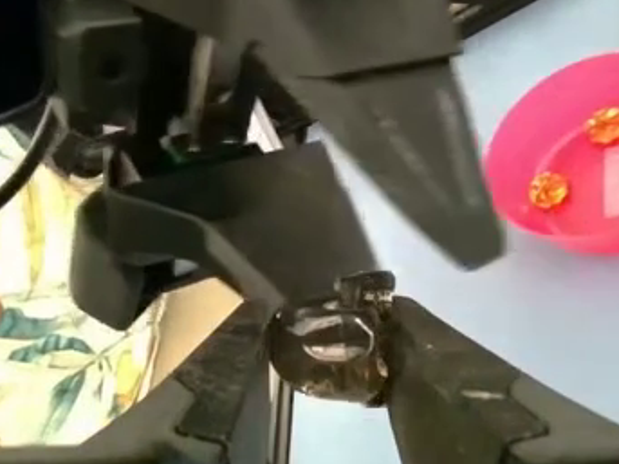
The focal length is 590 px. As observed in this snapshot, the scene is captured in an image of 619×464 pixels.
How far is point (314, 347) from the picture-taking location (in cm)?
9.0

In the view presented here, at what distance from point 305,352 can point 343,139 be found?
1.28 inches

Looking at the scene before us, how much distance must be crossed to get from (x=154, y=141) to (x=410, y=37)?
79mm

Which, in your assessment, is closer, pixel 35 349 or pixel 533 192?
pixel 533 192

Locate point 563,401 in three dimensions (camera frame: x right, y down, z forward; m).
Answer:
(0.028, 0.019, 0.066)

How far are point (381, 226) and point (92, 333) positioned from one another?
179.7 cm

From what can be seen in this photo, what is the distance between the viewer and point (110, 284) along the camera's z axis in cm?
16.4

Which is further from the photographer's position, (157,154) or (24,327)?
(24,327)

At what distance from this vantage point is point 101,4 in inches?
4.50

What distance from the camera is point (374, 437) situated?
0.395 metres

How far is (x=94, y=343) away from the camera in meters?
2.037

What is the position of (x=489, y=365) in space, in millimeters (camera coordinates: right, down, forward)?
(23, 17, 75)

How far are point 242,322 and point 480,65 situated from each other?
43.6 centimetres

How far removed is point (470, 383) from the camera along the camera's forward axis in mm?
71

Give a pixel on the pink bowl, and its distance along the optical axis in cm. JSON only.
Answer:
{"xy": [601, 156], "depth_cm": 36.7}

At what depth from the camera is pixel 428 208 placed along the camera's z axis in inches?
3.10

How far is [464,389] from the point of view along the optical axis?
7.0 cm

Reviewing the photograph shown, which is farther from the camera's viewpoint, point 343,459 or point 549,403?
point 343,459
